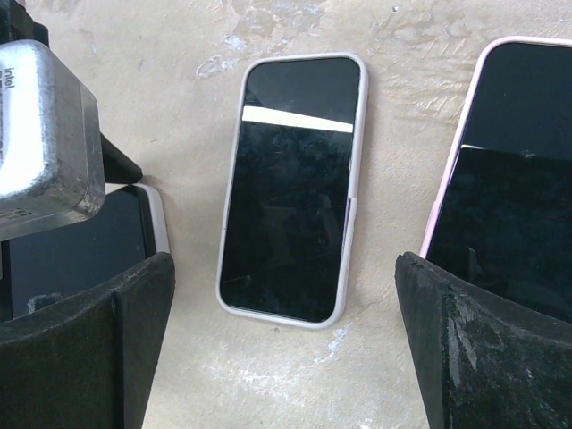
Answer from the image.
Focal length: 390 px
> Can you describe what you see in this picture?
Several flat, phone-like objects with glossy dark faces and pale edges lie on a mottled beige surface, with dark gripper fingers at the bottom and a silvery blocky part at the left.
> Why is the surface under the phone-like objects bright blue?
The surface isn't blue; it is a mottled beige.
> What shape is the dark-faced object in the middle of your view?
A rectangle with rounded corners.
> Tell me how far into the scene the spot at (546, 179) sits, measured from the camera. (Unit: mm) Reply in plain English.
The spot at (546, 179) sits about 170mm away.
